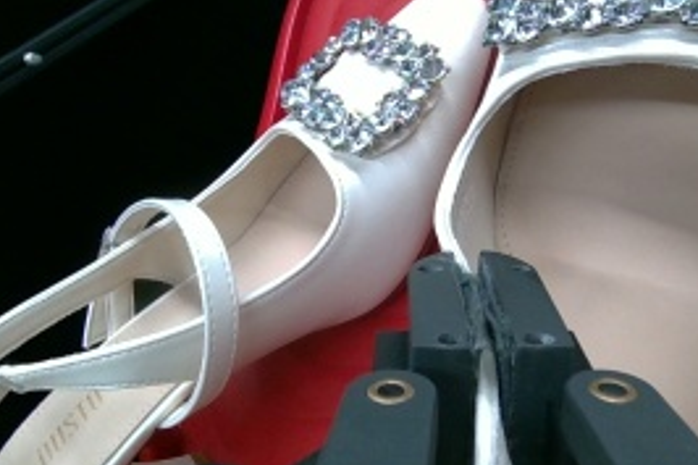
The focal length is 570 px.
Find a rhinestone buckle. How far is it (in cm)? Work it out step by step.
Position in the image: (358, 132)
Edges: (319, 136), (413, 41)
Apparent size = sqrt((413 - 319)**2 + (136 - 41)**2) = 134 px
Physical size ~ 3.9 cm
Depth = focal length * physical size / apparent size = 570 * 3.9 / 134 = 16.6 cm
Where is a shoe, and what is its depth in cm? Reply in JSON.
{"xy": [305, 229], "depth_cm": 20.7}
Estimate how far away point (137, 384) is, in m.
0.163
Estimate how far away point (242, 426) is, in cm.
24.0
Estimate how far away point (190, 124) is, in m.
1.106
